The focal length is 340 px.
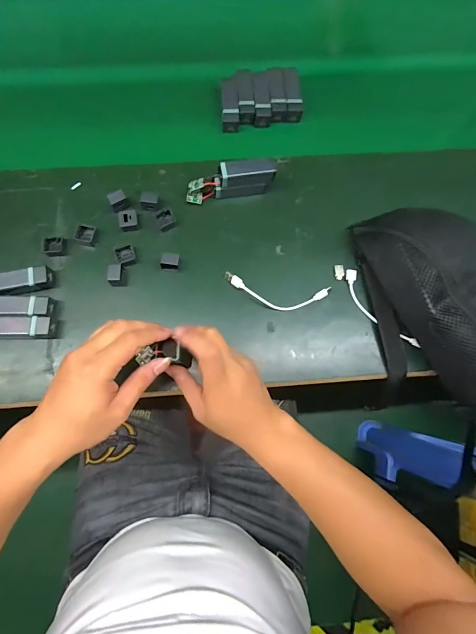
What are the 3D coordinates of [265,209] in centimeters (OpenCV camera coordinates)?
(4.0, -15.8, 49.1)

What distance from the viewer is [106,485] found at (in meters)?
0.52

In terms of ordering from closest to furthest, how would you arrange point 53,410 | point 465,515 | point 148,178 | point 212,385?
point 53,410
point 212,385
point 148,178
point 465,515

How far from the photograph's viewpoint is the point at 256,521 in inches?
19.77

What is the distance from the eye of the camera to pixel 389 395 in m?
0.47

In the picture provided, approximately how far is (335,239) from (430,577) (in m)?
0.38

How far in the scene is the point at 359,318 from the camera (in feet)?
1.54

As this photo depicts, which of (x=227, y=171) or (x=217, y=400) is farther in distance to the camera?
(x=227, y=171)

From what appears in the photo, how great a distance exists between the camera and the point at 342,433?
3.635 ft

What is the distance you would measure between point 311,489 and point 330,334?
18.3 cm

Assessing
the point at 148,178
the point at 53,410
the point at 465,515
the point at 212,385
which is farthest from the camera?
the point at 465,515

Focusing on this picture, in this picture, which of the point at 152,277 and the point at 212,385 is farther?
the point at 152,277

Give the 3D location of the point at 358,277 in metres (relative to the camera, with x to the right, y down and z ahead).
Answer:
(0.164, -0.057, 0.478)

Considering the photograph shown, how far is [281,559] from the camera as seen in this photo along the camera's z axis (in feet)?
1.65

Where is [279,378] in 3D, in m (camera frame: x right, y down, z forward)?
(0.051, 0.075, 0.445)

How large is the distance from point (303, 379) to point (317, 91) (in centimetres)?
86.1

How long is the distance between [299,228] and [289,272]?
0.07 m

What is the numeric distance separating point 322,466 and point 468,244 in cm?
31.8

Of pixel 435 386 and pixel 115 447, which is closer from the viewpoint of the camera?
pixel 435 386

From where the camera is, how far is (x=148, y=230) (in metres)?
0.46

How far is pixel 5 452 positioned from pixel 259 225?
0.39 meters

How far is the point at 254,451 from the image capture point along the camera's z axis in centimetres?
38.2

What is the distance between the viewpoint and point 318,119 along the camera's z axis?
97.9 cm
